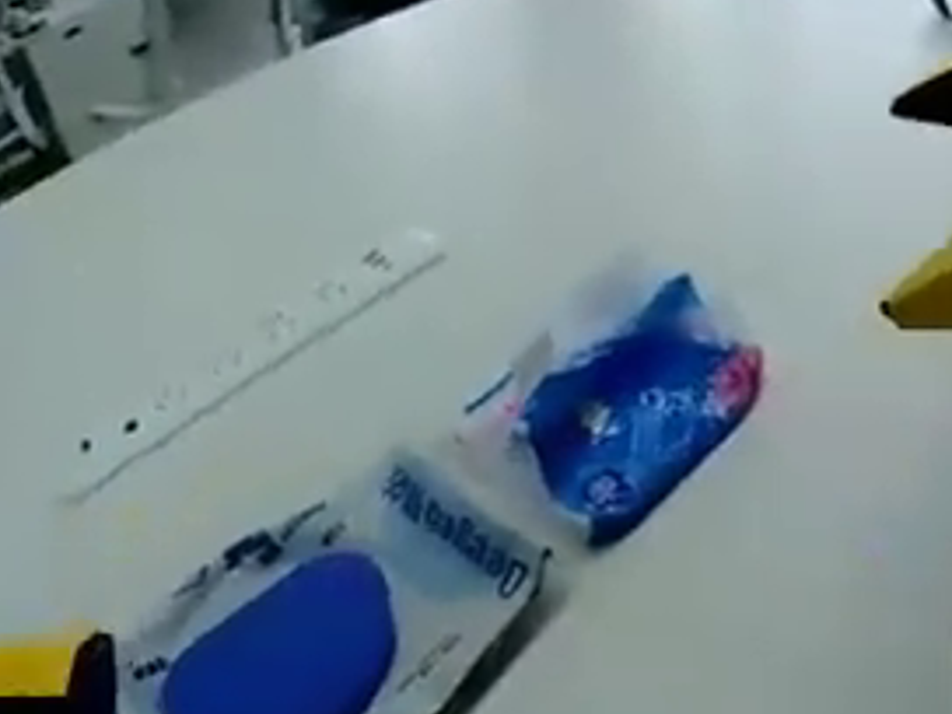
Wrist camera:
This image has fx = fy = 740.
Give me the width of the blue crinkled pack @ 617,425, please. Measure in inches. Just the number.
2.8
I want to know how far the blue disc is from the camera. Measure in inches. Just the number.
10.2
